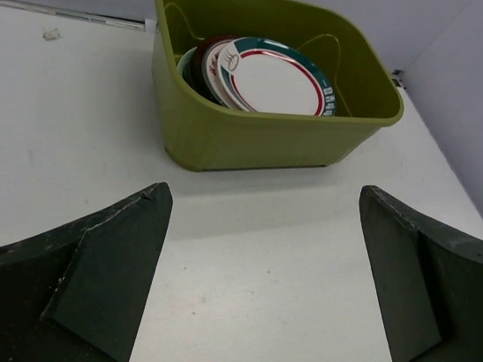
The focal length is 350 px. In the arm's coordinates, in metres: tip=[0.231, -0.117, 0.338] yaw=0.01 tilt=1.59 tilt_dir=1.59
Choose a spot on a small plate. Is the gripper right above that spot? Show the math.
Small plate: at (267, 77)
Spot straight below the gripper: (140, 343)
Gap right in the image: about 0.087 m
Gap up in the image: about 0.375 m
Image right, in the arm's axes = (cos(yaw), sin(yaw)) = (cos(0.01), sin(0.01)) = (1.000, 0.010)
Image up, in the arm's axes = (-sin(yaw), cos(yaw)) = (-0.010, 1.000)
Move = gap right * image right + gap up * image up = 0.087 * (1.000, 0.010) + 0.375 * (-0.010, 1.000) = (0.083, 0.376) m
New position = tip + move = (0.231, -0.117) + (0.083, 0.376) = (0.314, 0.259) m
Length of the move = sqrt(0.083^2 + 0.376^2) = 0.385 m
Lined up (within 0.02 m)? 0.385 >= 0.02, so no
